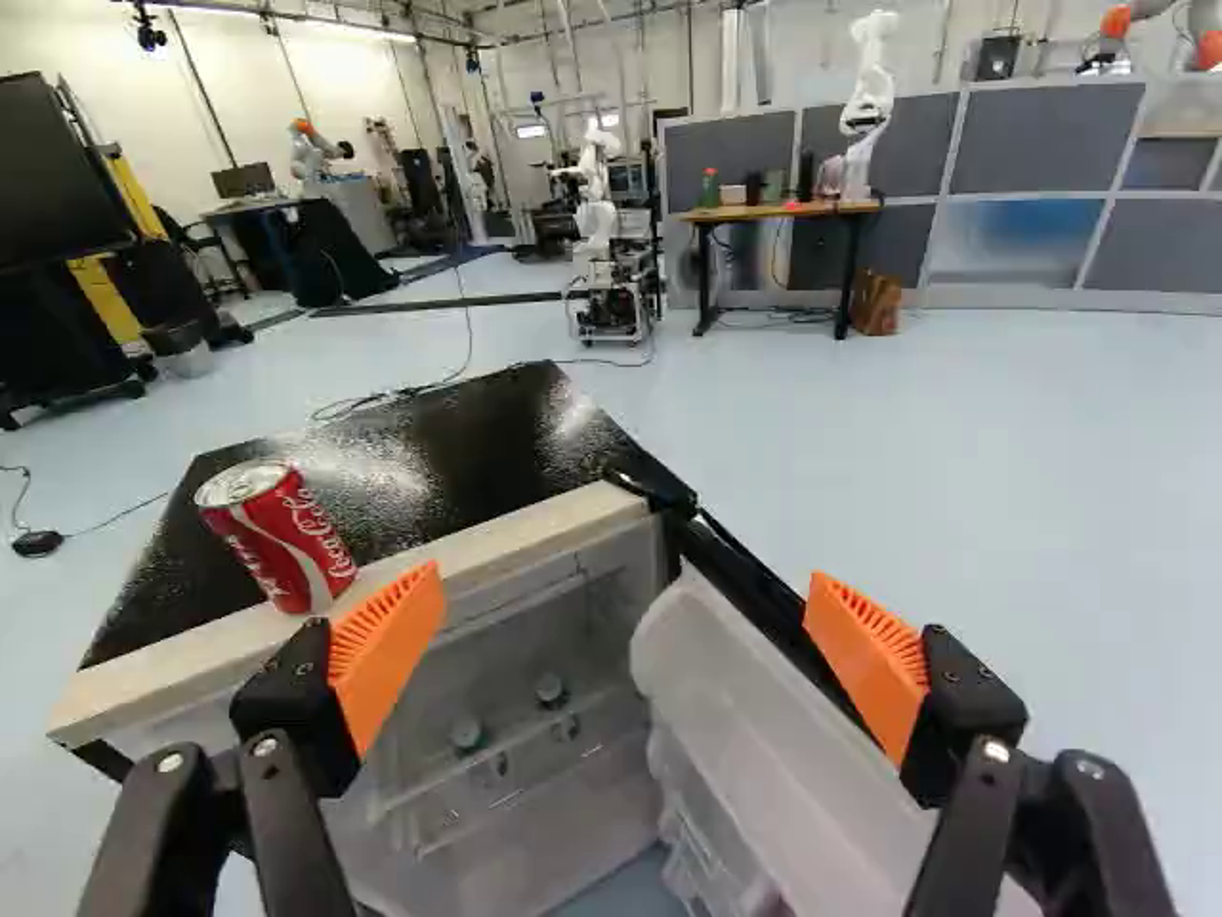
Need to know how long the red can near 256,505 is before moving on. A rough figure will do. Roughly 11 cm.
